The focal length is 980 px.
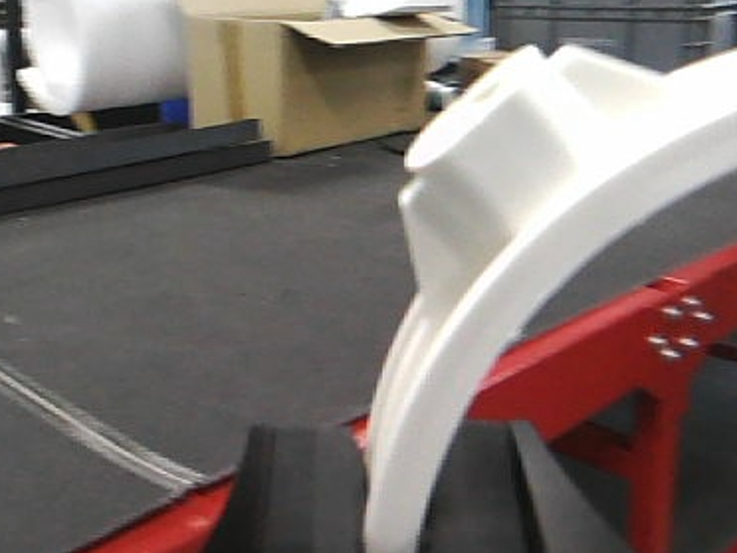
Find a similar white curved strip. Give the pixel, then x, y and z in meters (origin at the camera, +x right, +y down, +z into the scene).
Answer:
(686,153), at (0.031, -0.012, 0.097)

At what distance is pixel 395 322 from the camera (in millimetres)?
1037

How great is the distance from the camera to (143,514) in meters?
0.705

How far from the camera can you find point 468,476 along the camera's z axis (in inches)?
4.35

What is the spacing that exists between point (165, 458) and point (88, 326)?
12.58 inches

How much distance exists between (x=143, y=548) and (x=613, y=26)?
211.8cm

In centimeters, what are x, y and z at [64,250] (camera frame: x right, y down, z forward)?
(-39.9, -3.4, 131.7)

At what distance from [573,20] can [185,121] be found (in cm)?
105.1

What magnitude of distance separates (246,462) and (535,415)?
2.848 ft

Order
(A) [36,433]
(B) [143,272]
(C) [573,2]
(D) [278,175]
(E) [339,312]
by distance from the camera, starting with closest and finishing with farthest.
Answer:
(A) [36,433] → (E) [339,312] → (B) [143,272] → (D) [278,175] → (C) [573,2]

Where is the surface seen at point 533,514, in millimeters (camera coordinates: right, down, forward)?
(16, 24, 99)

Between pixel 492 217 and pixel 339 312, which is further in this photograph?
pixel 339 312

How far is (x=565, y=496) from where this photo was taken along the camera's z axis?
0.105 metres

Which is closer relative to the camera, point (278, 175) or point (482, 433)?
point (482, 433)

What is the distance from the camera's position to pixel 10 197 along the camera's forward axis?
153.4 cm

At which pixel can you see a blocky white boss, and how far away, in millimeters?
(520, 153), 101 millimeters

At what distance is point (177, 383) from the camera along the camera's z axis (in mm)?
921

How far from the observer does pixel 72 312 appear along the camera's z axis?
1100mm

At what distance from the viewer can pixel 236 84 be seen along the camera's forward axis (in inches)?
73.28
